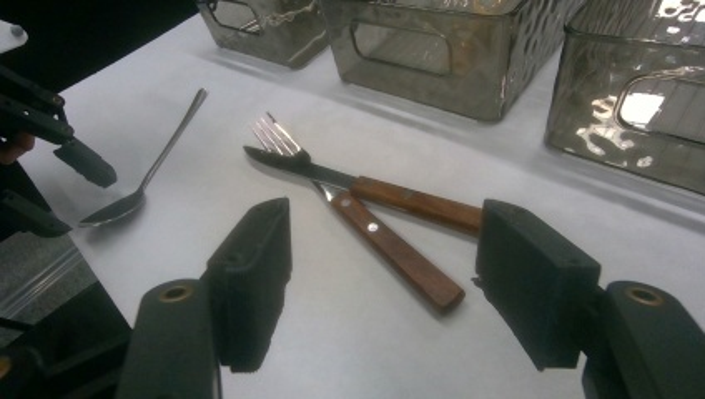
**I want to know how far the surface at (384, 165) is from the camera. [inches] No need to be exact. Don't use digits.**
Ten inches.

**How much distance lies between the surface at (301, 303) and the surface at (384, 165), point to point (inches)? No need to be exact. Don't use digits.**
Four inches.

**For this image, determine the depth of the surface at (82, 170). [inches] No need to be exact. Don't use digits.**
Eleven inches.

**Report the depth value at the surface at (88, 170). [inches] No need to be exact. Don't use digits.**
Eleven inches.

**Taking the surface at (635, 225) as the closer one, how much farther is the surface at (403, 138) (inches)? No need to be exact. Don't use digits.**
Three inches.

**What's the distance from my viewpoint to the surface at (301, 303) (inches)? No need to be exact. Don't use digits.**
Eight inches.

**Depth to the surface at (83, 255), please. [inches] No need to be exact. Don't use digits.**
Ten inches.

